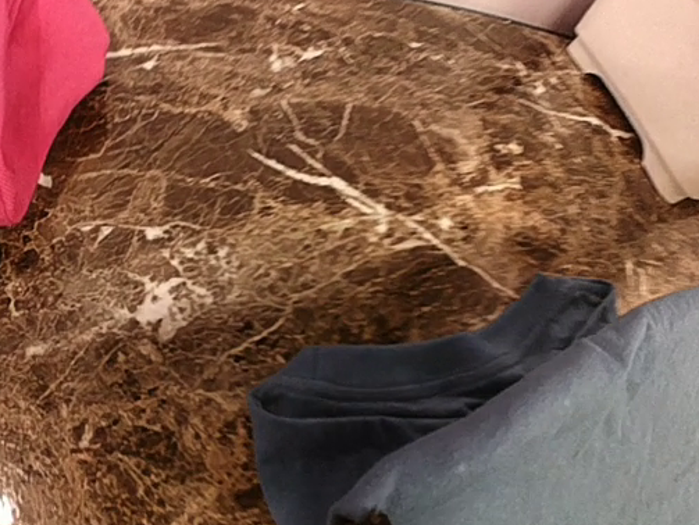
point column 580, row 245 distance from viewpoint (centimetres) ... 30.9
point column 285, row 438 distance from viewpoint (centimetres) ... 16.9
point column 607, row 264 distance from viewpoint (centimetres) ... 31.2
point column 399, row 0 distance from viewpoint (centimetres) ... 37.1
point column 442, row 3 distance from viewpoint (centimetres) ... 43.4
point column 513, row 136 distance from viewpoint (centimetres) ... 33.5
